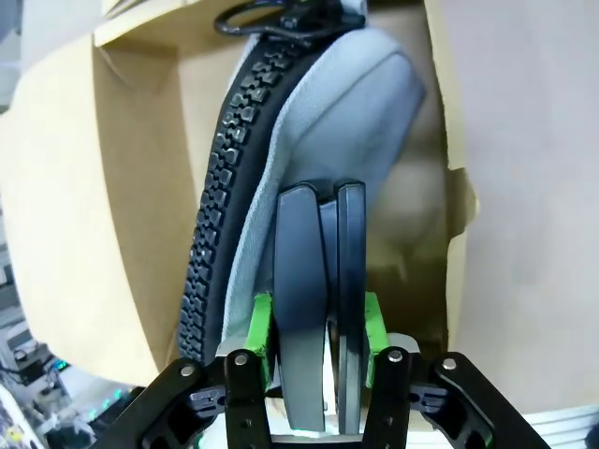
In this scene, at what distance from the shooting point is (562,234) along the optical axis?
0.177 m

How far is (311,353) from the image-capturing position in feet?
0.417

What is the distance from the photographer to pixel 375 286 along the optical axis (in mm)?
230

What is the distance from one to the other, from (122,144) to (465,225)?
19.8 cm

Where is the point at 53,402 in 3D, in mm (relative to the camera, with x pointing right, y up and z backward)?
(-1428, -993, -1433)

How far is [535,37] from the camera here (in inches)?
5.92

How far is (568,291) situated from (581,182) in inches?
3.00

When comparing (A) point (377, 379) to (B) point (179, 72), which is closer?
(A) point (377, 379)

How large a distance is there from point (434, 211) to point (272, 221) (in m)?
0.123

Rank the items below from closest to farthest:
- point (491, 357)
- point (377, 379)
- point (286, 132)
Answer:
1. point (377, 379)
2. point (286, 132)
3. point (491, 357)

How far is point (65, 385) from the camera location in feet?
4.837

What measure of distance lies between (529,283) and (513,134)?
0.329 feet

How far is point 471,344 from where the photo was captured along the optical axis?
21.9 centimetres

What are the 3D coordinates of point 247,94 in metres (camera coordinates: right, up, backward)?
(-0.019, 0.052, -0.119)

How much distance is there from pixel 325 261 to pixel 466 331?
0.518 feet

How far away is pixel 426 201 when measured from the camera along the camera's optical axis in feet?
0.667

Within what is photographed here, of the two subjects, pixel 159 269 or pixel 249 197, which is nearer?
pixel 249 197

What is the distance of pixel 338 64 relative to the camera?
11.6 cm

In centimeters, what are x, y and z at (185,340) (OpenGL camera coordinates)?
(-5.4, -5.2, -15.2)

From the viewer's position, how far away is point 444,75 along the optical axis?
11.7 cm

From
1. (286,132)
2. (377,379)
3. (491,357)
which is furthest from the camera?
(491,357)

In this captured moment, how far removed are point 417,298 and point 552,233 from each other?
0.342 feet
